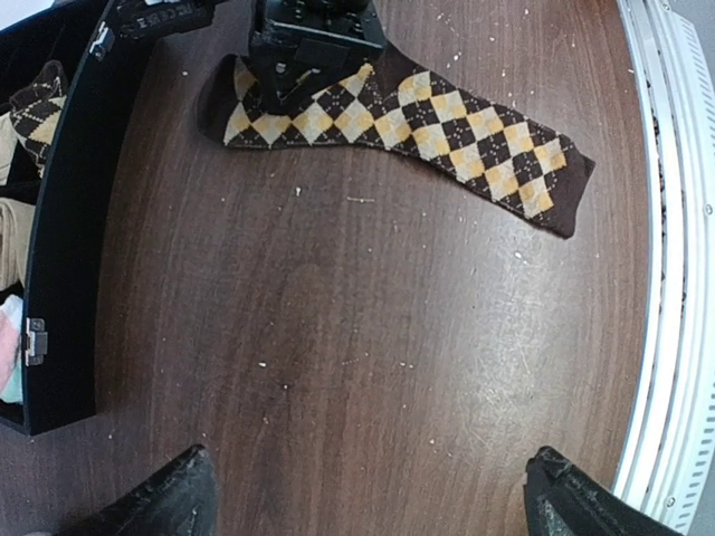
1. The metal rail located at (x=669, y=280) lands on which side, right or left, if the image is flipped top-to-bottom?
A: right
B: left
A
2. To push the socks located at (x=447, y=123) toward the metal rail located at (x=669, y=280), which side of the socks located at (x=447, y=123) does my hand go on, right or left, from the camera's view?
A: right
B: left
B
